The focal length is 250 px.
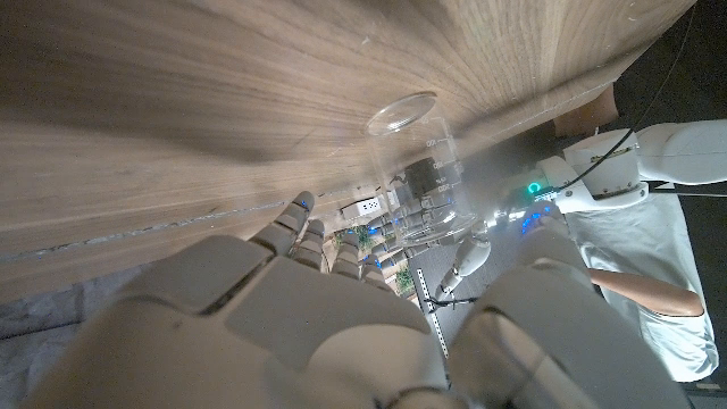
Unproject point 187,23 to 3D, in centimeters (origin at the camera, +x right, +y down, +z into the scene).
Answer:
(-5.2, -5.1, 7.3)

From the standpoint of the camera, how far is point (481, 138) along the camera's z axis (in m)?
0.517

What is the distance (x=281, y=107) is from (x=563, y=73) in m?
0.310

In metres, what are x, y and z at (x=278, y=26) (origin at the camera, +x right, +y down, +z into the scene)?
(-0.030, -0.058, 0.085)

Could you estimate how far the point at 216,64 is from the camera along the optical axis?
9.1 cm

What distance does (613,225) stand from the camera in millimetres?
895

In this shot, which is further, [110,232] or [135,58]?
[110,232]

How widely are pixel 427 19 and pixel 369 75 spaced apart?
0.122 ft

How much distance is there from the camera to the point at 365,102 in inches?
6.47

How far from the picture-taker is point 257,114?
0.428 feet

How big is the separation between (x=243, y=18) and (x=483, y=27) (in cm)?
11.8

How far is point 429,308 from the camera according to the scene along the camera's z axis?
86.89 inches

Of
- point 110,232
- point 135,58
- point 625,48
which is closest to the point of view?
point 135,58

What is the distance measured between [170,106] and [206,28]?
0.041 m

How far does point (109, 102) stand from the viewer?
0.293ft

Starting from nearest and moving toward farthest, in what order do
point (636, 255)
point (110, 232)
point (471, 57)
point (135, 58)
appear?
point (135, 58), point (471, 57), point (110, 232), point (636, 255)

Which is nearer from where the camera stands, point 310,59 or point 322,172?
point 310,59

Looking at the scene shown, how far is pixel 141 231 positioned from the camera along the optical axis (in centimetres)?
25.0

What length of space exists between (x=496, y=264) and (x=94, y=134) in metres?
2.163

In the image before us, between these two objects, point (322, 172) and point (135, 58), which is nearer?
point (135, 58)

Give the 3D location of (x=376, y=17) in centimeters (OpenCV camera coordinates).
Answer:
(0.3, -7.0, 9.8)

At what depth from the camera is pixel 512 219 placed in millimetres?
355

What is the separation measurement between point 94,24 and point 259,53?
0.139 feet
